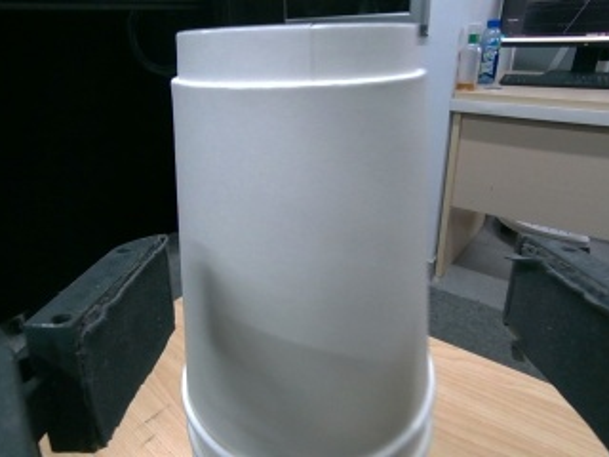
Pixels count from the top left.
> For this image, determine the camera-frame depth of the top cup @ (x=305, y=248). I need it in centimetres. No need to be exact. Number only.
10
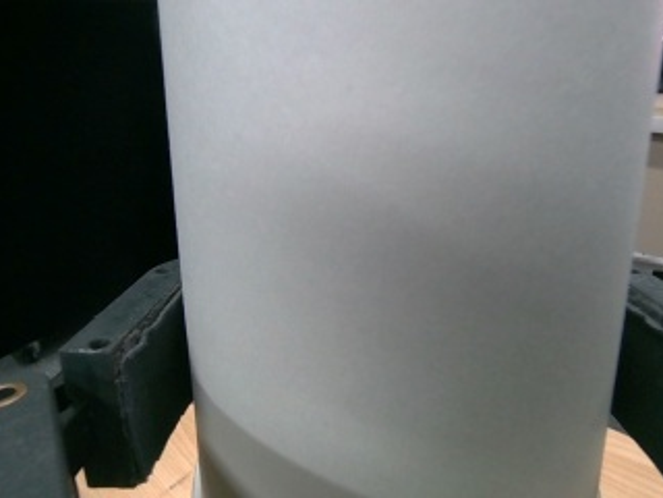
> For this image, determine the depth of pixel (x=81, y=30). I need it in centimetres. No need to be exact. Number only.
105
